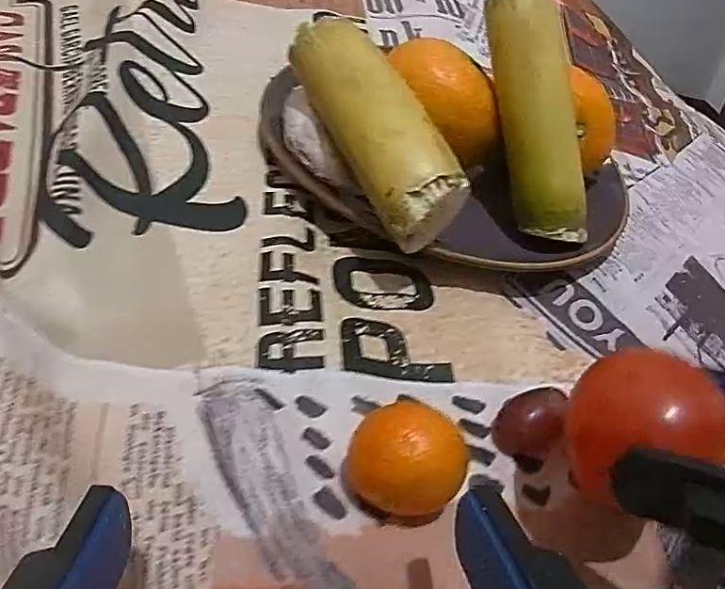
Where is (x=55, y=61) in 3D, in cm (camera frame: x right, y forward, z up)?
(-18.4, 30.1, 14.9)

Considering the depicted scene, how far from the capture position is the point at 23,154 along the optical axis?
0.236 m

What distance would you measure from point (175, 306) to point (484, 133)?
5.97 inches

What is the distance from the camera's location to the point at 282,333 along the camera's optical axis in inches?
7.79

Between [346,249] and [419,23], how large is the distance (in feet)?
0.897

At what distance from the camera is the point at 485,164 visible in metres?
0.267

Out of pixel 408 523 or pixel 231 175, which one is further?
pixel 231 175

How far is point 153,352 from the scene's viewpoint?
0.185 m

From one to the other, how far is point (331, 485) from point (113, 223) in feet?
0.457

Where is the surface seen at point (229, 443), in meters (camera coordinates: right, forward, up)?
(-0.039, 0.165, -0.044)

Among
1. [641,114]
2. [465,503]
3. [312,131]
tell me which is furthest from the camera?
[641,114]

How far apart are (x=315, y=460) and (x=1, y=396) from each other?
94 mm

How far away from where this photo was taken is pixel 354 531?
5.91 inches

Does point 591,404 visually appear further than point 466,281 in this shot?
No

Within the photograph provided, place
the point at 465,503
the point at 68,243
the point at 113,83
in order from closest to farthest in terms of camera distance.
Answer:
the point at 465,503, the point at 68,243, the point at 113,83

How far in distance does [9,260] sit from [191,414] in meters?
0.097

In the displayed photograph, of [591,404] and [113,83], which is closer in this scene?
[591,404]

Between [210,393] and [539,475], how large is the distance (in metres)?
0.110

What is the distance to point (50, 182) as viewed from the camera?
0.715 ft

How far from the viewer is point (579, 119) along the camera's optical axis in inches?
10.32

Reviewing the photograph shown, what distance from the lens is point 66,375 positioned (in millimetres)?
166

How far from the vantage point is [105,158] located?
0.241 meters

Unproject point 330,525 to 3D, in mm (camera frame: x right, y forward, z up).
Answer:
(-8, 150, -63)
